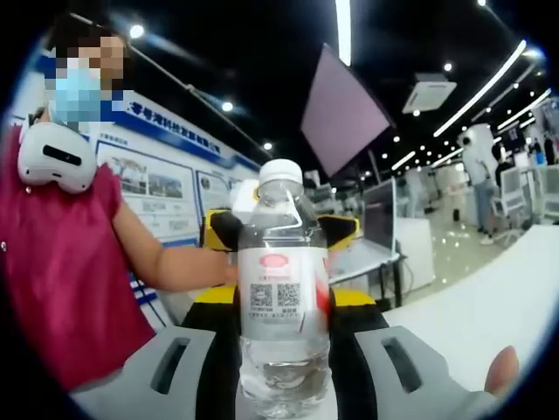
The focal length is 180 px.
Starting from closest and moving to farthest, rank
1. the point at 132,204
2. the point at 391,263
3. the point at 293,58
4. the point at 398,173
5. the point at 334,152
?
1. the point at 391,263
2. the point at 334,152
3. the point at 132,204
4. the point at 293,58
5. the point at 398,173

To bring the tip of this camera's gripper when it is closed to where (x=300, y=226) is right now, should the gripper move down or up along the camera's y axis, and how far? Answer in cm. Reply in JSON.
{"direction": "up", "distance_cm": 4.5}

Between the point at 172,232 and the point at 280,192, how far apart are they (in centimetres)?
166.4

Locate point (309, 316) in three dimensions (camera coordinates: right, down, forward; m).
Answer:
(0.013, 0.053, 0.078)

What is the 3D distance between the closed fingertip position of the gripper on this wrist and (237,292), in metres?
0.049

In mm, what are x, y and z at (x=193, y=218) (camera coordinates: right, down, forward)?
(-937, 124, 1771)

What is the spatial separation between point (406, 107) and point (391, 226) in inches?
121.17

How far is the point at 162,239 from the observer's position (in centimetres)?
129.7

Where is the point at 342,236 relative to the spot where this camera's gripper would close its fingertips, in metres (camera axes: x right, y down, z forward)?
(0.033, -0.033, 0.004)

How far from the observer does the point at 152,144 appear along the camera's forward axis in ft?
4.413

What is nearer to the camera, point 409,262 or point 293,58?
point 409,262

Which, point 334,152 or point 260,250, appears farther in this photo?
point 334,152

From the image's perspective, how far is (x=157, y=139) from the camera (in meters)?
1.423

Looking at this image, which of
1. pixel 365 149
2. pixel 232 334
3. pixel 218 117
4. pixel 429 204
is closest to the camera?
pixel 232 334

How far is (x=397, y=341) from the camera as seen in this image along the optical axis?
0.046 m

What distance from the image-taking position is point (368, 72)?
1.888m

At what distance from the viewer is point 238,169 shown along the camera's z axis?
3.183 meters

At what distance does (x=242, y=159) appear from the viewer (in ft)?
11.380

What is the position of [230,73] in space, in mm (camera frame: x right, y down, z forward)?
(-663, -1648, 1811)

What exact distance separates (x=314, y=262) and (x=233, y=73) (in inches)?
98.42

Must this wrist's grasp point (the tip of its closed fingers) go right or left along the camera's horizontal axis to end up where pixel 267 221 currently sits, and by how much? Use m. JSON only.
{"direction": "left", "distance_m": 0.020}

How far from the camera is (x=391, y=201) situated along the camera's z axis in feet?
1.693

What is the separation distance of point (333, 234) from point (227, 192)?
8.623 ft

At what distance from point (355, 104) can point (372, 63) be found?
2.227 meters

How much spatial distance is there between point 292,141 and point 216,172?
6.879 feet

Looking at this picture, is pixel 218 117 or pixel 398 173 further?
pixel 398 173

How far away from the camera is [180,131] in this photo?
1.794 metres
